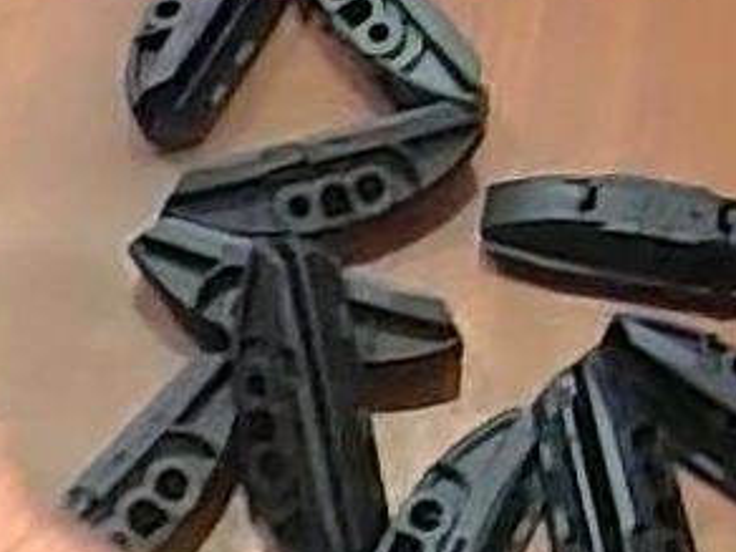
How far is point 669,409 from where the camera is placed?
1.109 ft

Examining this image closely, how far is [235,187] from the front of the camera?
1.142ft

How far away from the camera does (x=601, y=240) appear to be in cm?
34.9

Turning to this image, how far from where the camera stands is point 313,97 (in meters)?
0.392

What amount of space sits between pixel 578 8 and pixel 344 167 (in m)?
0.084

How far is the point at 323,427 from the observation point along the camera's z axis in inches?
12.72

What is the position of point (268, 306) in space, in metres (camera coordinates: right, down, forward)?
(-0.019, 0.006, 0.319)

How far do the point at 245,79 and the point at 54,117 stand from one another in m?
0.046

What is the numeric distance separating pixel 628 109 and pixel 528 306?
0.057m

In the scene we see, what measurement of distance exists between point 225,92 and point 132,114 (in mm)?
24

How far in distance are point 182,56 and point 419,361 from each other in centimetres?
8.9

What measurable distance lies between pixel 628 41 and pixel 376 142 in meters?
0.079

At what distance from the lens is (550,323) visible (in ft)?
1.189

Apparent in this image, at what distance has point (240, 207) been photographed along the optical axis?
34.9cm

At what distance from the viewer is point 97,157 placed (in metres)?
0.375

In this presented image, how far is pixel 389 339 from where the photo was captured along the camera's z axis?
339mm

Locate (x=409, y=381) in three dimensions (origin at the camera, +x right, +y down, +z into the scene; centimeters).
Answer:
(0.9, 2.2, 34.0)

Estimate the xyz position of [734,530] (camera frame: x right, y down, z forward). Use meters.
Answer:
(0.075, 0.052, 0.332)
